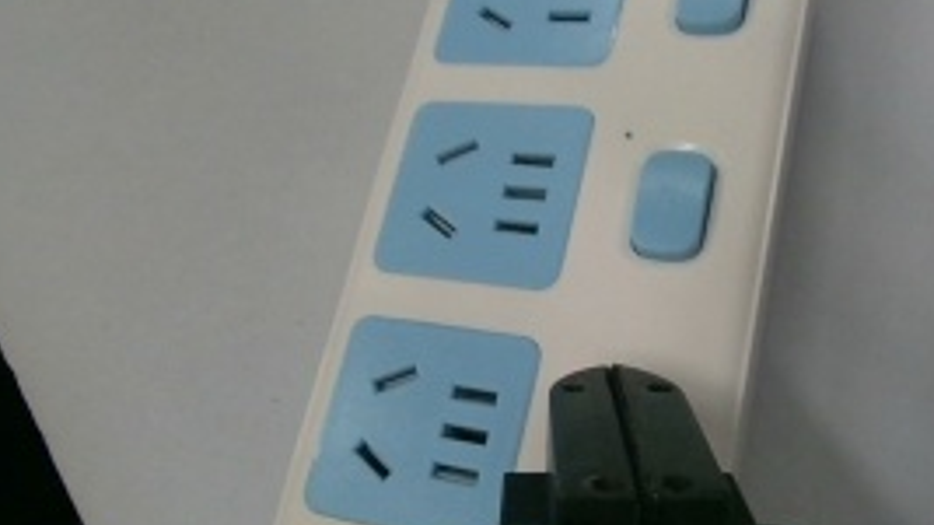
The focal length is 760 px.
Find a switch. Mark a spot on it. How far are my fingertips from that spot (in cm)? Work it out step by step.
Where the fingertips would meet: pixel (590, 414), depth ≈ 11.2 cm
Switch: pixel (676, 176), depth ≈ 12.1 cm
Forward = object depth - fingertip depth = 12.1 - 11.2 = 0.9 cm
Right of the fingertips ≈ 1.4 cm
Down from the fingertips ≈ -3.7 cm
Distance = sqrt(forward^2 + right^2 + down^2) = sqrt(0.9^2 + 1.4^2 + (-3.7)^2) = 4.1 cm
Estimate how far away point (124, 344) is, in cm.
18.2
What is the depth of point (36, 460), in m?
0.32
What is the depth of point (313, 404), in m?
0.13
